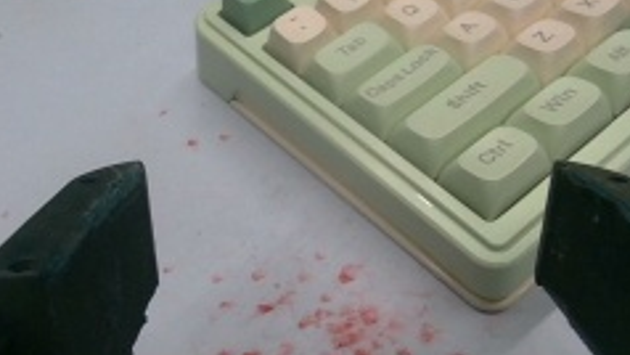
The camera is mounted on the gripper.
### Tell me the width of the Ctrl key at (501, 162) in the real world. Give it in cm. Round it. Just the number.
2

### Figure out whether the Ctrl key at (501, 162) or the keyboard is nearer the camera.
Ctrl key

